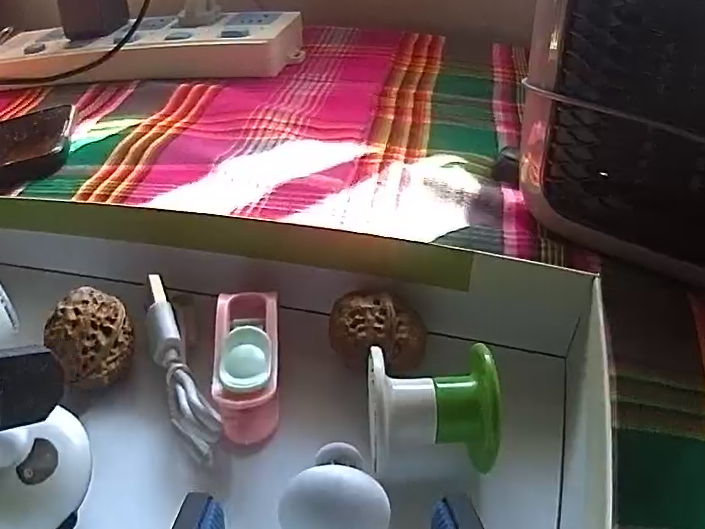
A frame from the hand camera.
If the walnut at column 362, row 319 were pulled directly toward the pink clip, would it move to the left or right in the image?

Left

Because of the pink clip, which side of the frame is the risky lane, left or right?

Left

